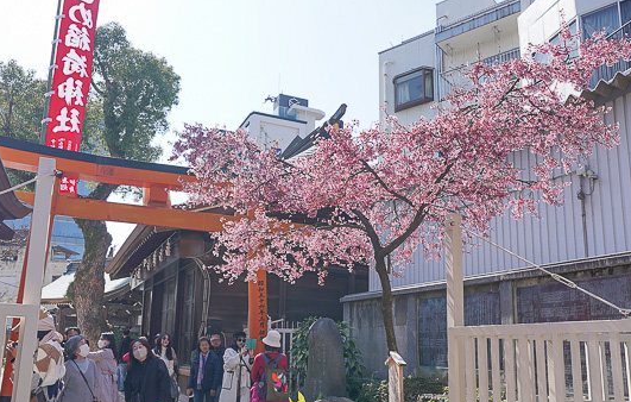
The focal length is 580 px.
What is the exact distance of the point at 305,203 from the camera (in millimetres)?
7794

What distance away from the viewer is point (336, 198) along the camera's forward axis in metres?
7.55

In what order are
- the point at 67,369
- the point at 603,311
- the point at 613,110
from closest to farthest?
1. the point at 67,369
2. the point at 603,311
3. the point at 613,110

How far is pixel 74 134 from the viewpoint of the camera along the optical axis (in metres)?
12.7

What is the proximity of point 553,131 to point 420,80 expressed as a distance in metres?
17.7

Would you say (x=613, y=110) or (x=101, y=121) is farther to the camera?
(x=101, y=121)

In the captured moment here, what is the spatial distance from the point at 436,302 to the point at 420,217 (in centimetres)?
429

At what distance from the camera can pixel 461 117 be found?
708 cm

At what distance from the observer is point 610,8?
1516cm

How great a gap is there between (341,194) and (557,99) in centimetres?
278

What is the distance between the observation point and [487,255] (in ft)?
37.9

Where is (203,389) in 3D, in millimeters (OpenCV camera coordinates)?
(-2136, 3592, 10736)

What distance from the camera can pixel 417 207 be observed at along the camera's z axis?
7.07 meters

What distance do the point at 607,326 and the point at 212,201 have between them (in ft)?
23.3

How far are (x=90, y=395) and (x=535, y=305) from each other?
246 inches

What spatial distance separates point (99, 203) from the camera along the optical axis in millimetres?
11940

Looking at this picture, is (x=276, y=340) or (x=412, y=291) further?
(x=412, y=291)

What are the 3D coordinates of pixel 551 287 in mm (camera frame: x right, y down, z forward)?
(3361, 1253, 8453)

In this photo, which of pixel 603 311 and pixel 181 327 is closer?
pixel 603 311

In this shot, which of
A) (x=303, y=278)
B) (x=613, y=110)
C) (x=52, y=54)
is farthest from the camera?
(x=303, y=278)

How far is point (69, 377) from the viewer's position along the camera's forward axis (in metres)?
6.34

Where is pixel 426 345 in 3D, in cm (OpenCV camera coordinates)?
(206, 273, 1089)

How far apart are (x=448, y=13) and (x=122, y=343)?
20.4 meters
